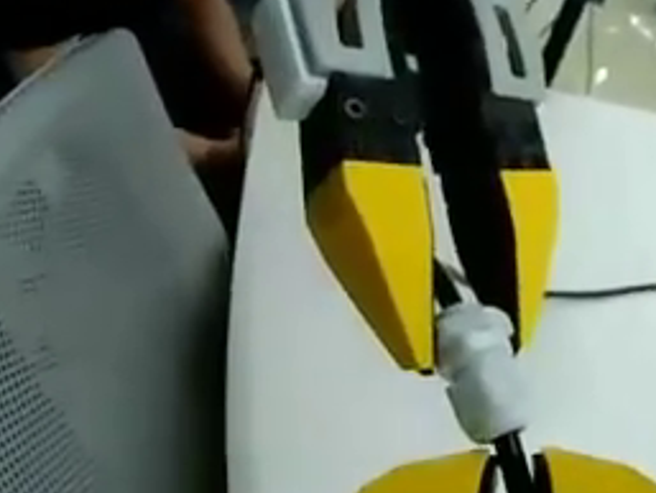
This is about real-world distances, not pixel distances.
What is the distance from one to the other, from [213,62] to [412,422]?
66.4 cm

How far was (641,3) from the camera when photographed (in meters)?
3.803

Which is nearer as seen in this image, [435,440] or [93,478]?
[93,478]

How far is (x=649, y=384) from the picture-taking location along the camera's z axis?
0.335 metres

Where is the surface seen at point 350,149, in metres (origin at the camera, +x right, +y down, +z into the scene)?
(0.005, -0.021, 0.119)

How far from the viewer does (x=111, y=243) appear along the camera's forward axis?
27.5 cm

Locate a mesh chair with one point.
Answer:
(11, 402)

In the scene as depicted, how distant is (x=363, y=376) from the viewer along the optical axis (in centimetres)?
32.5

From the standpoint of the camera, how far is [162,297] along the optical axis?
31.0 centimetres

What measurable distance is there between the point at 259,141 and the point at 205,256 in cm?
14.0

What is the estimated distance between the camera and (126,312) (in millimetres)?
279

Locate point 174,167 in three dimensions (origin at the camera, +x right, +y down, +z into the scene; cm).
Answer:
(-10.0, -4.7, 33.7)

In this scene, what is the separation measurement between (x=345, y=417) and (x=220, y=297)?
122mm

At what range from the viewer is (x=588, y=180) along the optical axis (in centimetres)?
49.9

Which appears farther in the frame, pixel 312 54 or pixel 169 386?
pixel 169 386

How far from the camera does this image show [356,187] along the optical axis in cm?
11.9

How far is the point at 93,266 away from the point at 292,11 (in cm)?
19.1

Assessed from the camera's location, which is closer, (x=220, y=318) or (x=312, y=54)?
(x=312, y=54)
